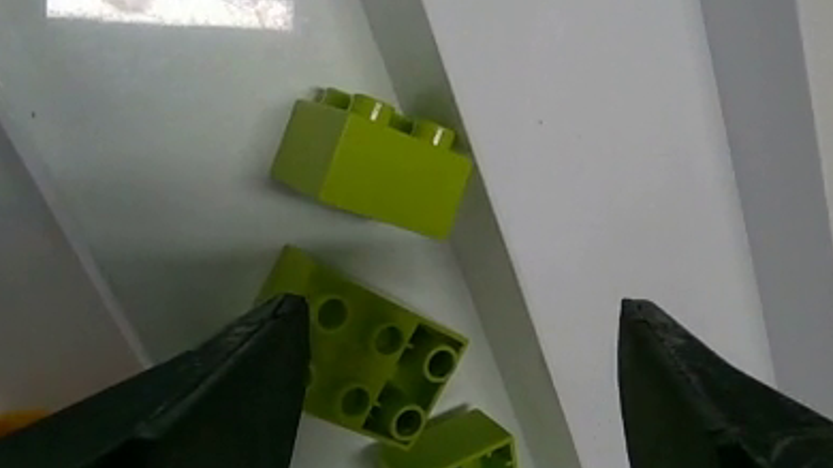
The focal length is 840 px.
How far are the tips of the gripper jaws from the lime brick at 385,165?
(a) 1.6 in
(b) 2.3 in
a
